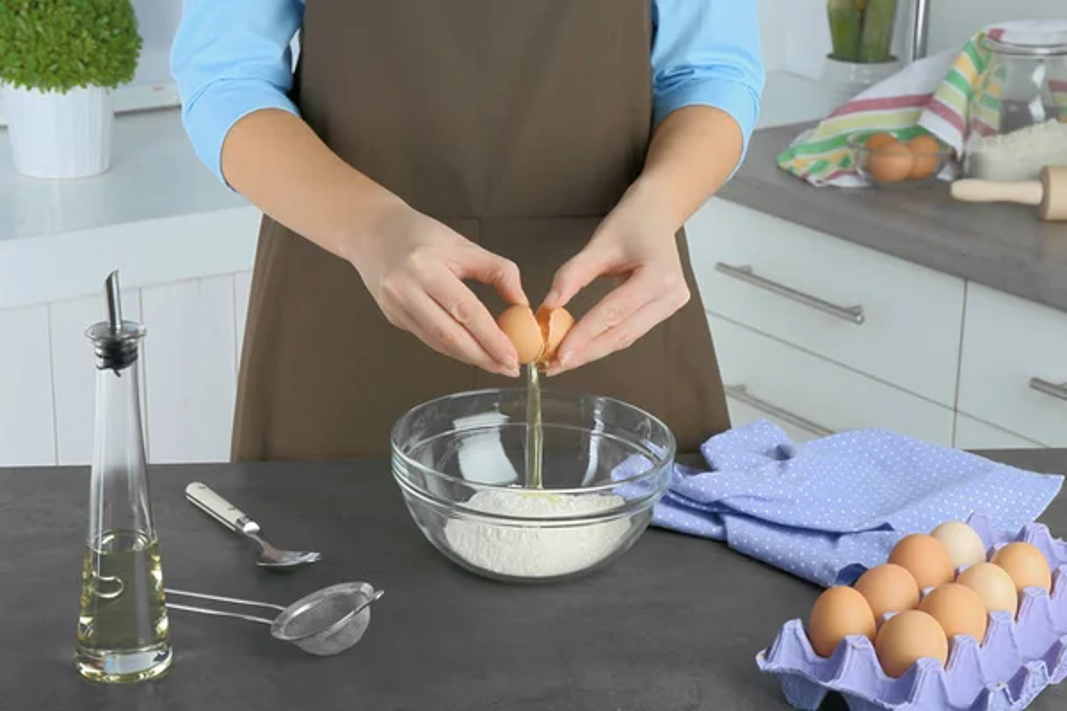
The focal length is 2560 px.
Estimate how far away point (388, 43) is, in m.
2.37
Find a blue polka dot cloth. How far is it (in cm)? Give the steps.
Location: (836, 498)
Edges: (623, 495), (1057, 491)
Size in the image = sqrt((1057 - 623)**2 + (495 - 491)**2) = 434 px
Real size ~ 34.0 cm
Distance = focal length * real size / size in the image = 2560 * 34.0 / 434 = 200.6 cm
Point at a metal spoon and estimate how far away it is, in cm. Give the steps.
Location: (246, 528)
Edges: (185, 487), (301, 566)
Size in the image = sqrt((301 - 185)**2 + (566 - 487)**2) = 140 px
Real size ~ 10.8 cm
Distance = focal length * real size / size in the image = 2560 * 10.8 / 140 = 197.5 cm
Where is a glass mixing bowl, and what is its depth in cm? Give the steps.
Location: (498, 495)
Edges: (395, 477), (665, 484)
Size in the image = sqrt((665 - 395)**2 + (484 - 477)**2) = 270 px
Real size ~ 20.2 cm
Distance = focal length * real size / size in the image = 2560 * 20.2 / 270 = 191.5 cm
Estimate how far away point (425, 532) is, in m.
1.93
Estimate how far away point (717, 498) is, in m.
1.98
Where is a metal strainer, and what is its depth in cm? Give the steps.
Location: (306, 615)
Edges: (168, 607), (369, 619)
Size in the image = sqrt((369 - 168)**2 + (619 - 607)**2) = 201 px
Real size ~ 14.3 cm
Distance = focal length * real size / size in the image = 2560 * 14.3 / 201 = 182.1 cm
